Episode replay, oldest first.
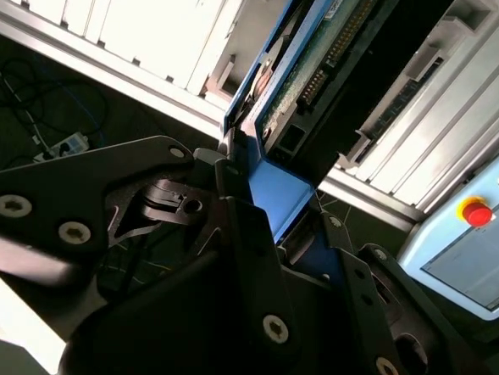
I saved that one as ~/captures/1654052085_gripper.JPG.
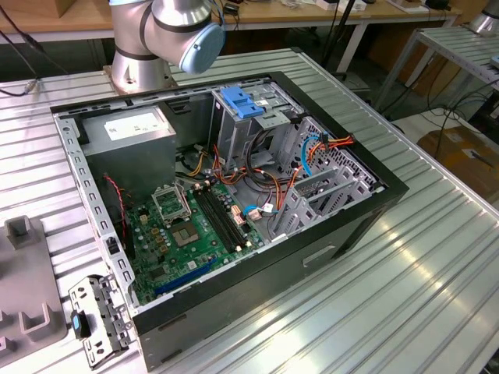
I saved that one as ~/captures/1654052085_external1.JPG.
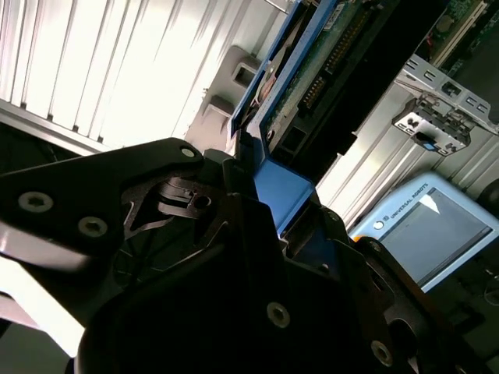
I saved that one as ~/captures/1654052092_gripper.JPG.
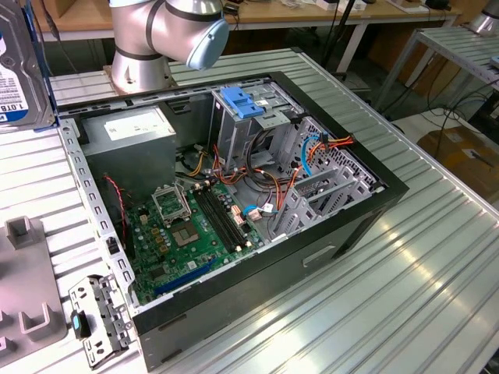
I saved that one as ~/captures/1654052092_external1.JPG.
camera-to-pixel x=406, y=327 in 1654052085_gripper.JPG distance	10cm
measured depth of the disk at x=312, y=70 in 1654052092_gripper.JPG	13cm
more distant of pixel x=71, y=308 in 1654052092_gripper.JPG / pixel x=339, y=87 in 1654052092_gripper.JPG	pixel x=339, y=87 in 1654052092_gripper.JPG
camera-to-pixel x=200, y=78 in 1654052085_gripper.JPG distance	37cm
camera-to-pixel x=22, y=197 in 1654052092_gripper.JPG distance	7cm
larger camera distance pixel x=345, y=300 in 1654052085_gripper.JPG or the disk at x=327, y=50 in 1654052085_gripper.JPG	the disk at x=327, y=50 in 1654052085_gripper.JPG
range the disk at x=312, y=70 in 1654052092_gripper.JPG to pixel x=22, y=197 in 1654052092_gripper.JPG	11cm
